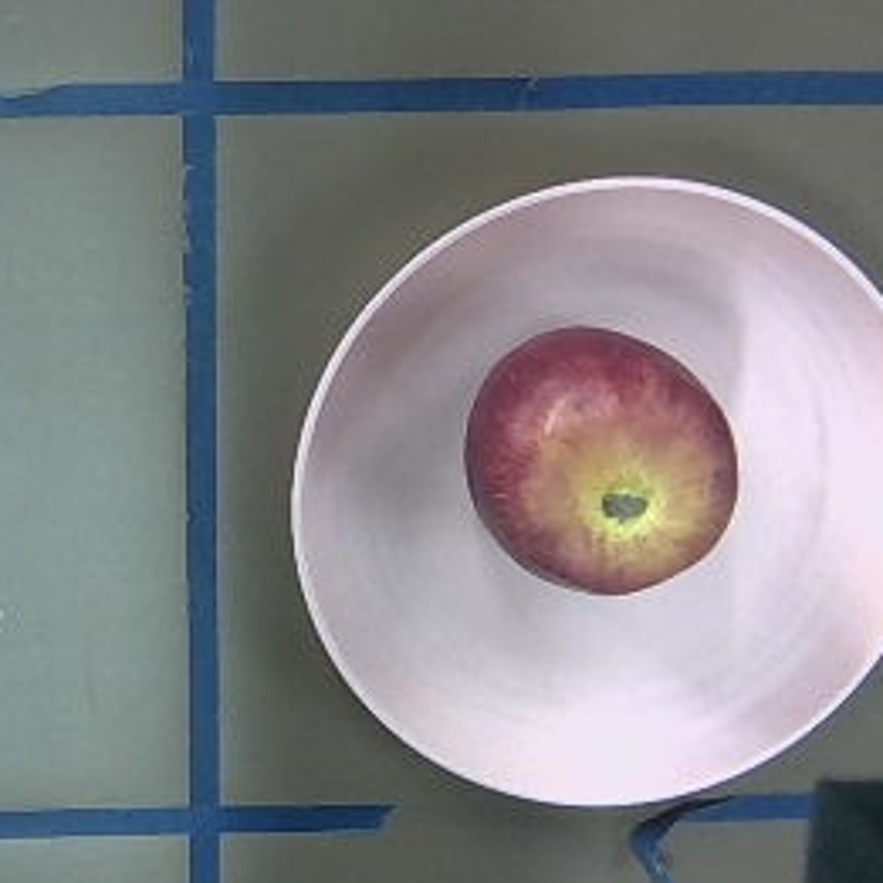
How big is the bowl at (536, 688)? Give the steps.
Physical span: about 19.5 cm
Edge pixels: (384, 723), (848, 259)
Apparent span = sqrt((848 - 384)^2 + (723 - 259)^2) = 656 px
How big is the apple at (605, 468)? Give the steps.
Physical span: about 7.7 cm
Edge pixels: (499, 362), (698, 561)
Apparent span = sqrt((698 - 499)^2 + (561 - 362)^2) = 281 px
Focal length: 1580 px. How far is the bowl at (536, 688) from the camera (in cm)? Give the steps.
Depth = focal length * physical span / apparent span = 1580 * 19.5 / 656 = 47.0 cm
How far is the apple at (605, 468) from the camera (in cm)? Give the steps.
Depth = focal length * physical span / apparent span = 1580 * 7.7 / 281 = 43.3 cm
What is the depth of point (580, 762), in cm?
50.7
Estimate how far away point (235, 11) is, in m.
0.469
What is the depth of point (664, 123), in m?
0.479
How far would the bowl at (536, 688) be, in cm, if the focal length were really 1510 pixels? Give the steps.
Depth = focal length * physical span / apparent span = 1510 * 19.5 / 656 = 44.9 cm
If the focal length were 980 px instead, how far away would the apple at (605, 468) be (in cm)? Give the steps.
Depth = focal length * physical span / apparent span = 980 * 7.7 / 281 = 26.9 cm
